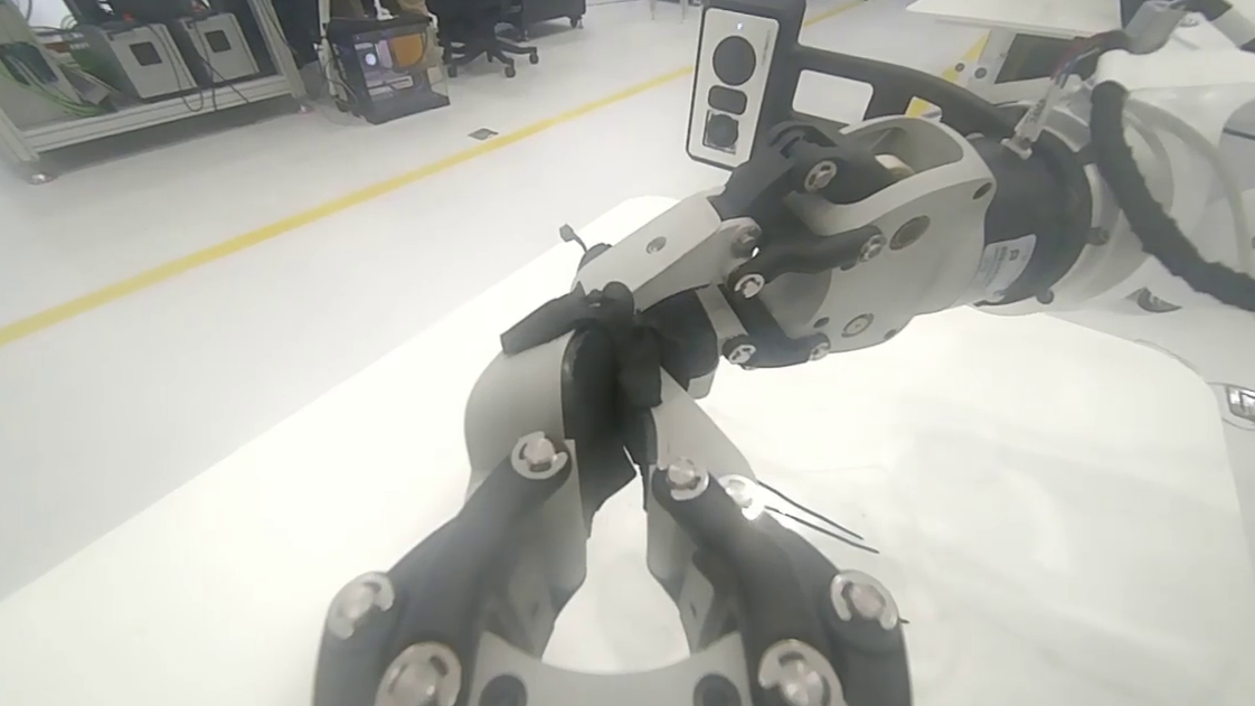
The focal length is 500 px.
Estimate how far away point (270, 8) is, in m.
2.440
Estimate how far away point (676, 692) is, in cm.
6.1
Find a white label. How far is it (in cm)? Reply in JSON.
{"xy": [1005, 262], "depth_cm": 15.7}
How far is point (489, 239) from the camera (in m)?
1.777
